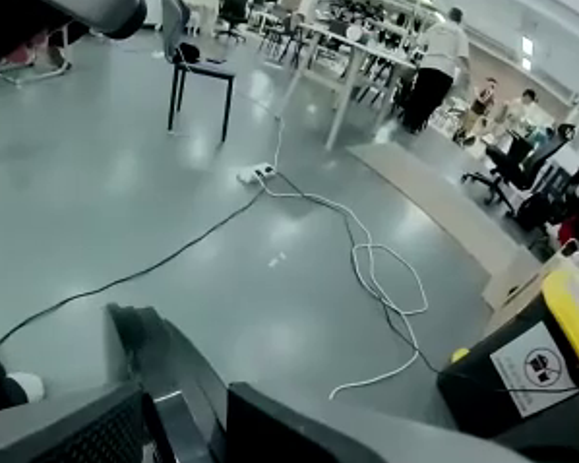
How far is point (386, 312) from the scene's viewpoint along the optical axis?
1235 mm

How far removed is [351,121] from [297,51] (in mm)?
2377

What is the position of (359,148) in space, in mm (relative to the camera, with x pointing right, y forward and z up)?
(601, 2523, 690)

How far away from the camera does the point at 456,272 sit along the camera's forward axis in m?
1.716

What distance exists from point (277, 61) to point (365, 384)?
4669 mm

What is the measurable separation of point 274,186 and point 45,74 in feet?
7.162

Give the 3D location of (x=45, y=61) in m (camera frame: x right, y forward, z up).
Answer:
(-2.055, 1.800, 1.629)

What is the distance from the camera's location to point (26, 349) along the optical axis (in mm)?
531

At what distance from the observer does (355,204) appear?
69.75 inches

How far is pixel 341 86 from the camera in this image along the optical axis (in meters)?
1.988

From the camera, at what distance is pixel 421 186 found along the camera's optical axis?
2.451 metres

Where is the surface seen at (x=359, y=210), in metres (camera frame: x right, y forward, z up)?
(0.399, 1.741, 0.120)

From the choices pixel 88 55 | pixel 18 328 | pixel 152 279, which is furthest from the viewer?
pixel 88 55

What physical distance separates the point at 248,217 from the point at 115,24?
1225 millimetres

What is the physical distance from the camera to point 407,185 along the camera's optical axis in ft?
7.712

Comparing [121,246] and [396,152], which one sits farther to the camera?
[396,152]

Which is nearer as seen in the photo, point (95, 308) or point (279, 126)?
point (95, 308)

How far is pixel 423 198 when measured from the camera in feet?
7.512

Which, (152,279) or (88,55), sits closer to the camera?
(152,279)

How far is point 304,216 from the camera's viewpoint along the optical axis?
4.871ft

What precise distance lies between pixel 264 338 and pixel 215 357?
0.583 ft

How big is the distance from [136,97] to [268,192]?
129.0 centimetres

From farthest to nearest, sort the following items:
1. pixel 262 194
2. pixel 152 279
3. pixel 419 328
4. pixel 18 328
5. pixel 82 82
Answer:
pixel 82 82
pixel 262 194
pixel 419 328
pixel 152 279
pixel 18 328
